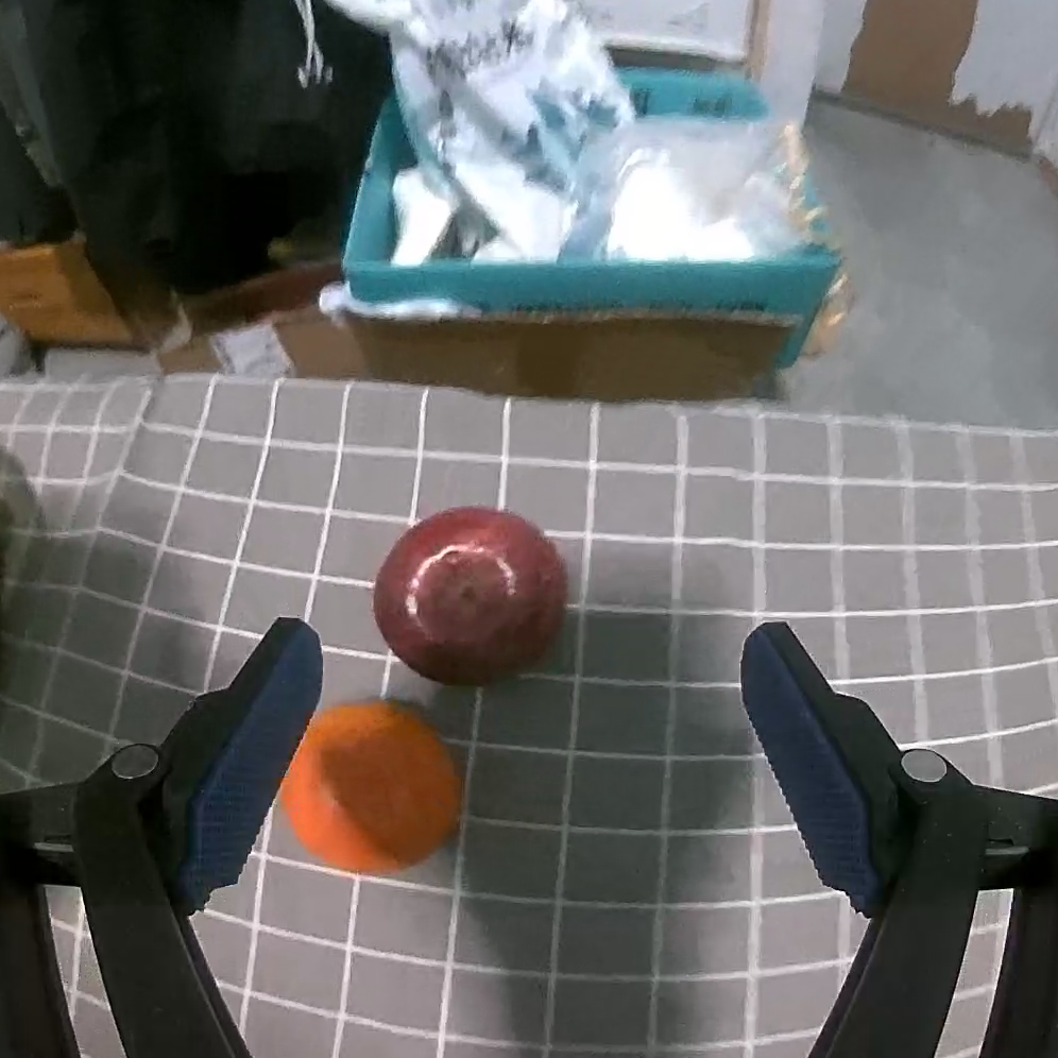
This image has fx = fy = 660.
proximity winner the desk at pixel (x=774, y=519) vs the red apple at pixel (x=472, y=594) ... red apple
estimated width of the red apple at pixel (x=472, y=594) (centimetres) ... 7.1
straight-line distance the red apple at pixel (x=472, y=594) to the desk at pixel (x=774, y=519) (centimetres) ... 15.0
